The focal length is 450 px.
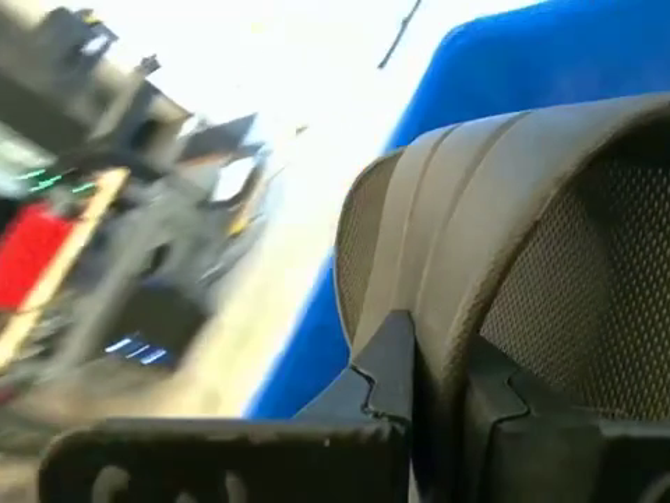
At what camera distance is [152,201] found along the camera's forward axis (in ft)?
10.32

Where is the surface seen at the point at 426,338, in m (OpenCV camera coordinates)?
(0.018, 0.017, 0.088)

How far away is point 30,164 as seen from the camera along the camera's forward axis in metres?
3.07

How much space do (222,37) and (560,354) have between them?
3654mm

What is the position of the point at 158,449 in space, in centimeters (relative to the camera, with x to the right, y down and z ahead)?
(-1.4, 1.5, 3.6)

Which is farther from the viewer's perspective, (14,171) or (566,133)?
(14,171)

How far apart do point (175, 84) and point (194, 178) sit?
658 mm

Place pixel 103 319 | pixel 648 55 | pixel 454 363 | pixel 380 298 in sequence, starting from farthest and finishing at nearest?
pixel 103 319 → pixel 648 55 → pixel 380 298 → pixel 454 363

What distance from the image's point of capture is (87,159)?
3.09 meters

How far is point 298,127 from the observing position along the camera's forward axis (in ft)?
11.68

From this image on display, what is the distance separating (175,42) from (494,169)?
358.7 centimetres

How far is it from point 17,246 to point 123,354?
31.97 inches

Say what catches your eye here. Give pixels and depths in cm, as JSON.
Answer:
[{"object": "blue bin wall", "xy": [487, 70], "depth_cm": 56.3}]

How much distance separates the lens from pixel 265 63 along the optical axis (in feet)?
11.48

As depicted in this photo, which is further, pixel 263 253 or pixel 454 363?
pixel 263 253

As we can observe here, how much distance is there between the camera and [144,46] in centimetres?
312.0

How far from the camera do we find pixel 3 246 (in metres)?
2.60

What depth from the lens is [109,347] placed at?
2721mm
